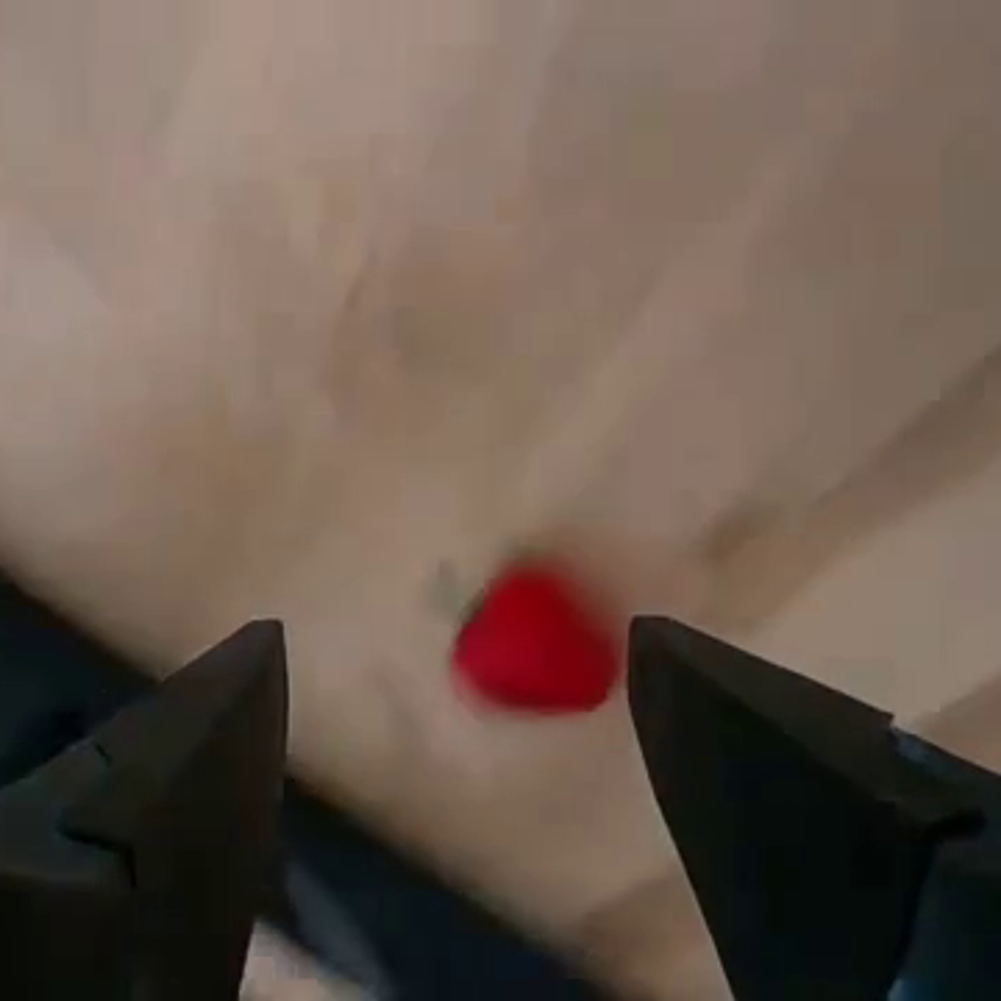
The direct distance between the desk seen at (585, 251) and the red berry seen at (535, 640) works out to 7.9 centimetres.
